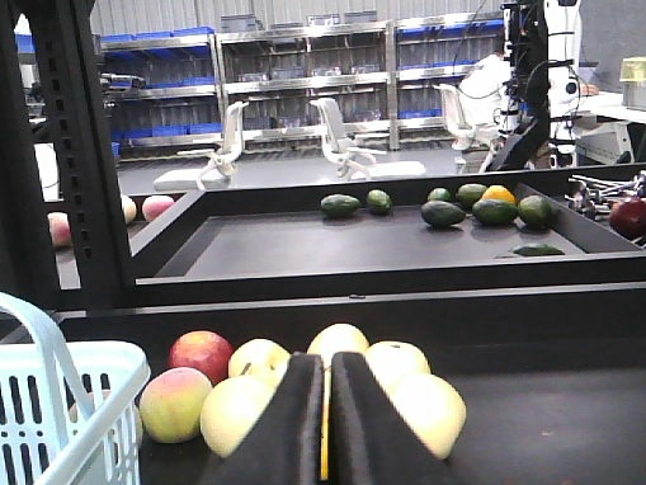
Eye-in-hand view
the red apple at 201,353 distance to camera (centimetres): 72
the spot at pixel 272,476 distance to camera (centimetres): 8
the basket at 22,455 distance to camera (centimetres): 57
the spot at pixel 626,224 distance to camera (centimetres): 118
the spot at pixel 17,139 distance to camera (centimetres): 87
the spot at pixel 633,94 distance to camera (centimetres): 277
